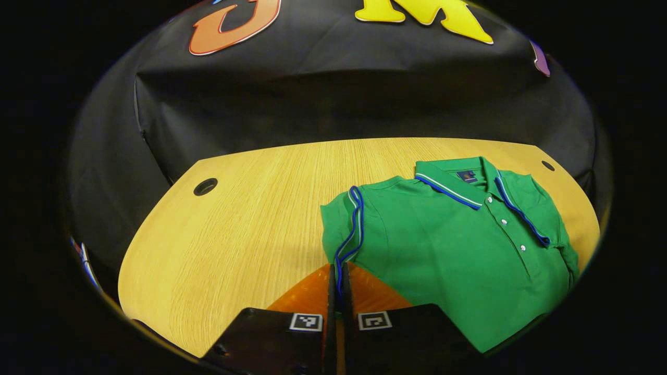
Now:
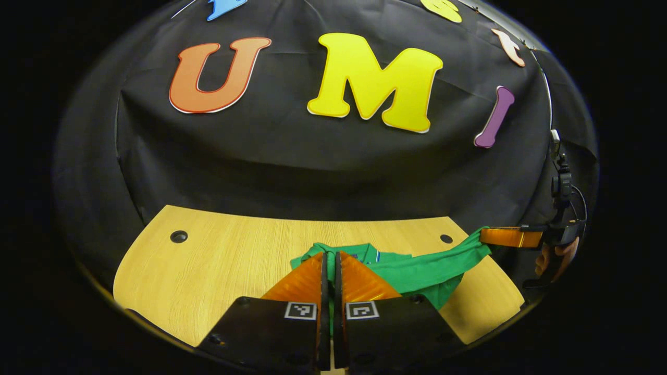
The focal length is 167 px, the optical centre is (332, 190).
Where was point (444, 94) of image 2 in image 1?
out of view
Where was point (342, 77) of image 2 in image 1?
out of view
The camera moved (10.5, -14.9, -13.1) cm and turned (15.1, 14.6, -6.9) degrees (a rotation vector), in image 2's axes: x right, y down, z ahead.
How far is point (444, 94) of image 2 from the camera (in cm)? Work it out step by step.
Match in image 1: out of view, so can't triangulate
Depth by eye ≈ 31.8 cm
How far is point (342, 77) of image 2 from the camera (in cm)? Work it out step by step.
Match in image 1: out of view, so can't triangulate
Depth by eye ≈ 30.3 cm
